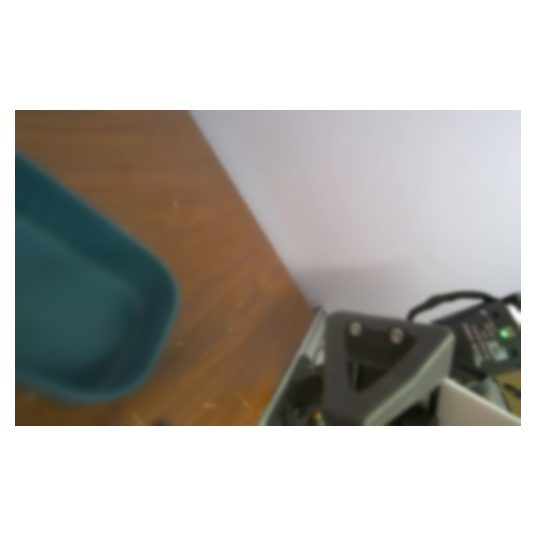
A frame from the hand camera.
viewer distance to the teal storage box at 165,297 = 327 mm
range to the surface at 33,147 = 365 mm
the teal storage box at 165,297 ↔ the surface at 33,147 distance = 228 mm
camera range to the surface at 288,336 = 567 mm
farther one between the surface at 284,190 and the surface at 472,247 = The surface at 284,190
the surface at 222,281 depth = 496 mm
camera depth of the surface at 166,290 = 330 mm
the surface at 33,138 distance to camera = 371 mm
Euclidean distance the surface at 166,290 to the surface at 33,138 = 234 mm
